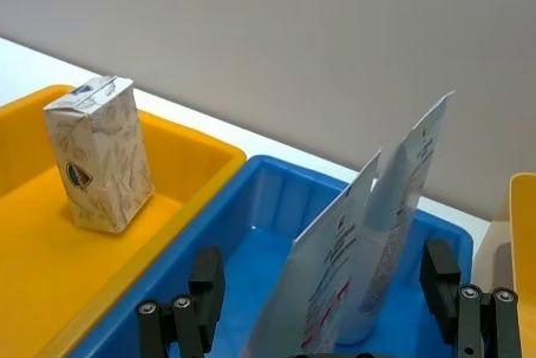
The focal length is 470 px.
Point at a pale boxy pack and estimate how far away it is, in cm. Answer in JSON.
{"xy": [91, 123], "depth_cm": 28.2}
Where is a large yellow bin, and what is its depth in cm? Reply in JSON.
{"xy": [20, 280], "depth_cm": 30.6}
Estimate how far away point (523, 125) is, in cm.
44.1
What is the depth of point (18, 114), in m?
0.35
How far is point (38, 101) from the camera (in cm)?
36.6
